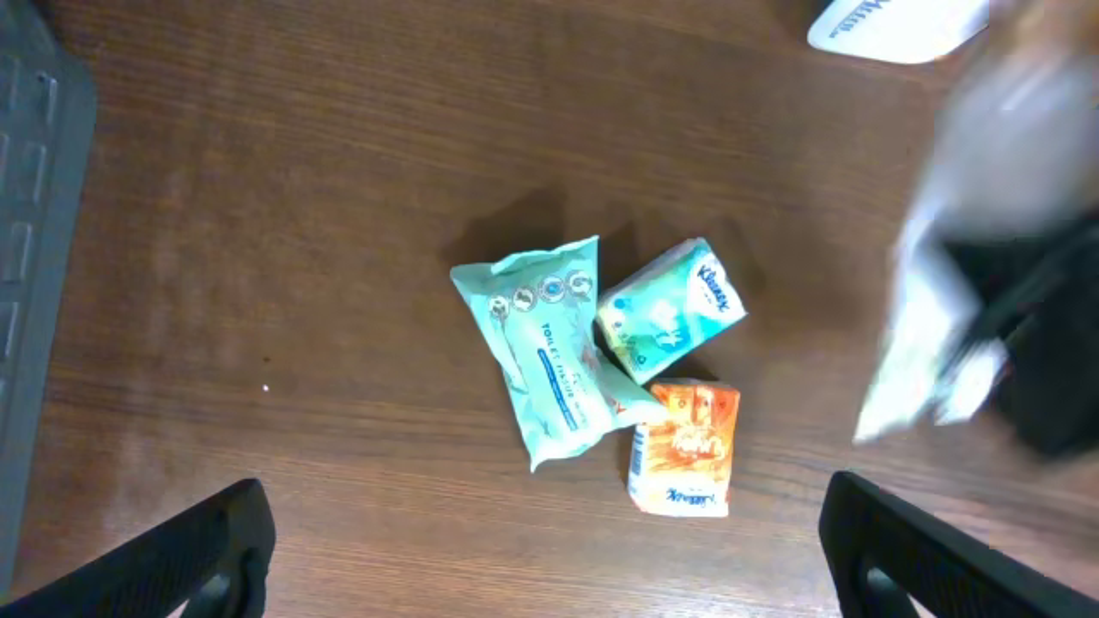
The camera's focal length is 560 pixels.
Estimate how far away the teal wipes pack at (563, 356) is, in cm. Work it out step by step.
Physical size ~ 10.9 cm
Endpoints: (522, 252), (597, 442)
Size in the image = sqrt((597 - 522)**2 + (442 - 252)**2) = 204 px
Distance = focal length * physical size / size in the image = 560 * 10.9 / 204 = 29.9 cm
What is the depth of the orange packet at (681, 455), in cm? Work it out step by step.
Physical size ~ 7.9 cm
Endpoints: (675, 516), (690, 381)
Size in the image = sqrt((690 - 675)**2 + (516 - 381)**2) = 136 px
Distance = focal length * physical size / size in the image = 560 * 7.9 / 136 = 32.5 cm
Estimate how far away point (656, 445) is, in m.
0.310
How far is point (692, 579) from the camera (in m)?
0.345
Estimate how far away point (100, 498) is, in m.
0.303
